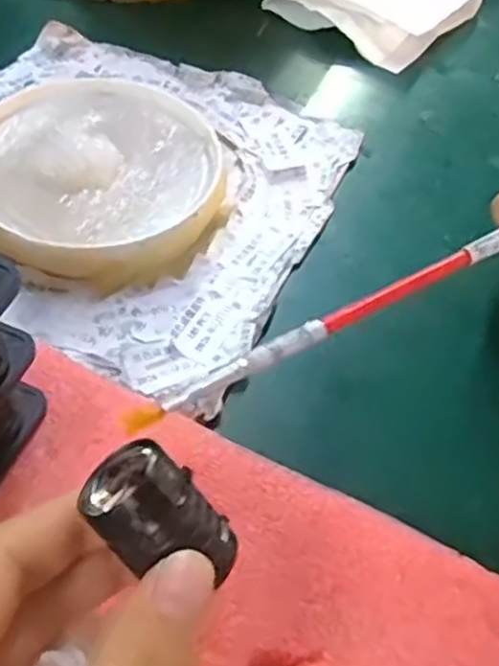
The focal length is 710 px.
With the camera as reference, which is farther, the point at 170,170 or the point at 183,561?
the point at 170,170

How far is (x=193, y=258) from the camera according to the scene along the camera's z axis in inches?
12.15

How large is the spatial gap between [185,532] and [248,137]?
9.71 inches

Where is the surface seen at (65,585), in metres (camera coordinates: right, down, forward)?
(-0.044, 0.060, 0.174)

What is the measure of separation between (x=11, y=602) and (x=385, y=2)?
0.428m

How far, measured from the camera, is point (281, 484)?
24.5 centimetres

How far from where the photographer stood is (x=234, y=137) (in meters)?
0.363

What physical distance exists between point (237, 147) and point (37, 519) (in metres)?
0.242

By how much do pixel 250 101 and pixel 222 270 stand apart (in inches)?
4.89

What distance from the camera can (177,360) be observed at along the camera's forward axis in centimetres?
27.7

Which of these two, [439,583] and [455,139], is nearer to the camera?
[439,583]

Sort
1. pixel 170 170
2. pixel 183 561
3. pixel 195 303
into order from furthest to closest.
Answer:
pixel 170 170, pixel 195 303, pixel 183 561

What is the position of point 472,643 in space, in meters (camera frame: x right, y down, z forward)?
(0.065, 0.090, 0.224)

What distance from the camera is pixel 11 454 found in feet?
0.778

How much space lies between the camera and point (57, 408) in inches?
9.89

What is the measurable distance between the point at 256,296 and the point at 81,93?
0.146 meters

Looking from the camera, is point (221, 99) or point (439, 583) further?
point (221, 99)

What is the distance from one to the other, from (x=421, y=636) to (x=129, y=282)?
167mm

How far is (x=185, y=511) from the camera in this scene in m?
0.169

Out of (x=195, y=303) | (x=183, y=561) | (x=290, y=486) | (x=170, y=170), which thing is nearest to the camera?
(x=183, y=561)

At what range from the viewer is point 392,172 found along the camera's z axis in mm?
363

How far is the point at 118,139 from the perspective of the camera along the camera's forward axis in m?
0.338

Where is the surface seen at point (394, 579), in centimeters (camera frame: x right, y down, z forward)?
(4.4, 7.5, 23.2)
